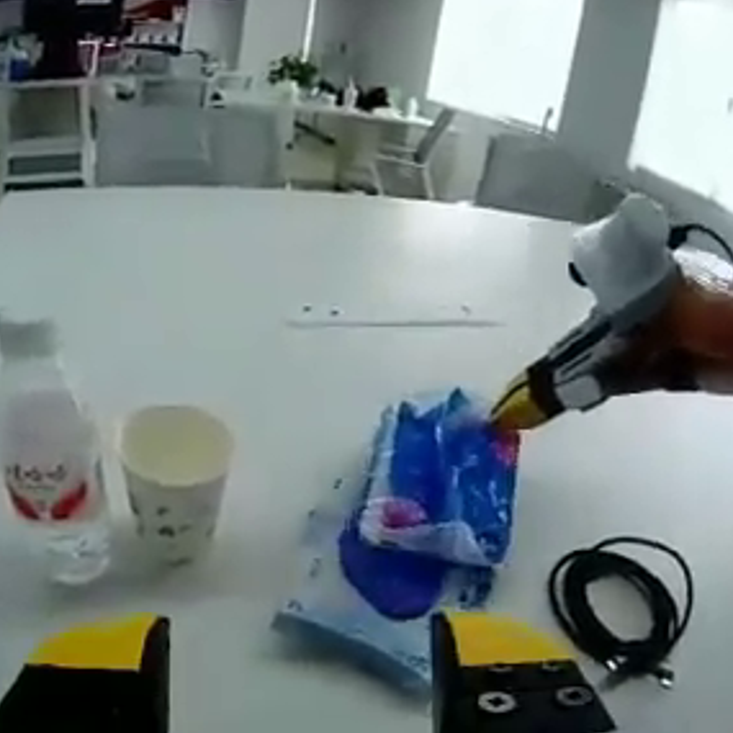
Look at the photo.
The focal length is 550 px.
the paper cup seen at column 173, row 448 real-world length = 97mm
